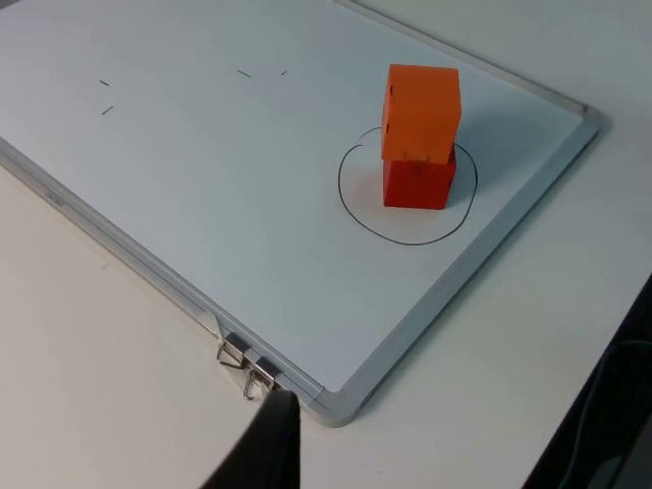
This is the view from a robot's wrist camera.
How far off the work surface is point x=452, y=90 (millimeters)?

108 millimetres

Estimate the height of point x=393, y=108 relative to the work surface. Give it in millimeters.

106 millimetres

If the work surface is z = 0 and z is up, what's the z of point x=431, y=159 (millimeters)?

65 millimetres

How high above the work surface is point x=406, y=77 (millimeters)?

108 millimetres

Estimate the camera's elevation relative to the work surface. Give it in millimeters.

386 millimetres

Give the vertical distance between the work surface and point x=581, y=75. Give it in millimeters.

0 millimetres

